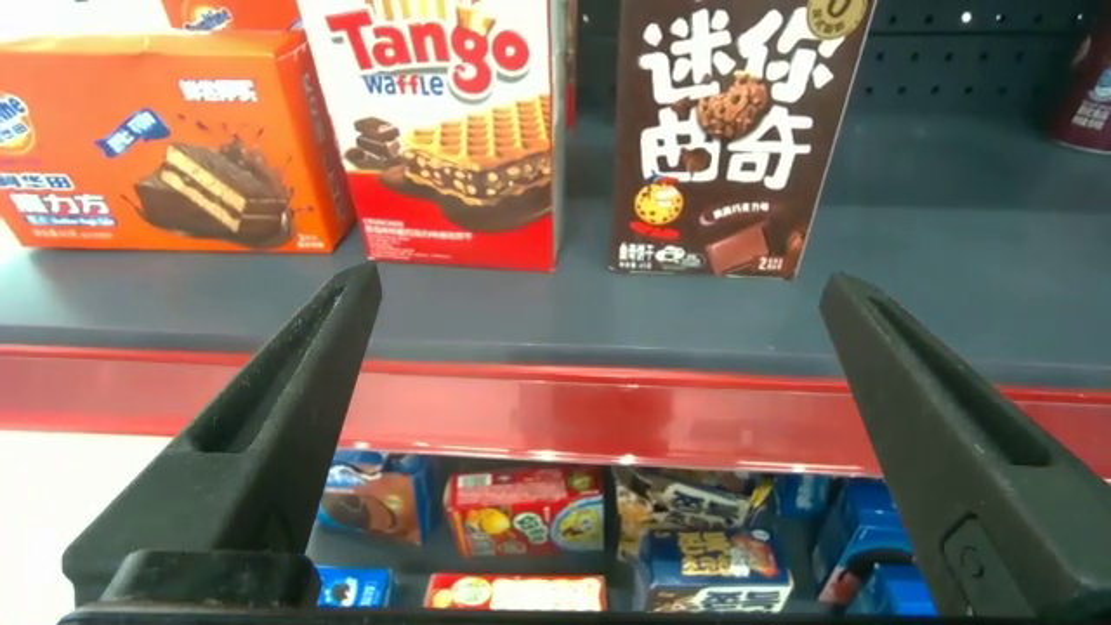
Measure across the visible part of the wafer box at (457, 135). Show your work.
Actual size ~ 9.0 cm
Opposite edges: (337, 135), (559, 135)
Size in the image = 559 - 337 = 222 px
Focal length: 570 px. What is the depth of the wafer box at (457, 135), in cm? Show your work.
Distance = focal length * actual size / size in the image = 570 * 9.0 / 222 = 23.1 cm
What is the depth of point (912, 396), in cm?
9.5
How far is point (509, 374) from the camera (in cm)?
22.5
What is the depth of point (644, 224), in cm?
25.3
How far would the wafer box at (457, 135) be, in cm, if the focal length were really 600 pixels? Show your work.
Distance = focal length * actual size / size in the image = 600 * 9.0 / 222 = 24.3 cm
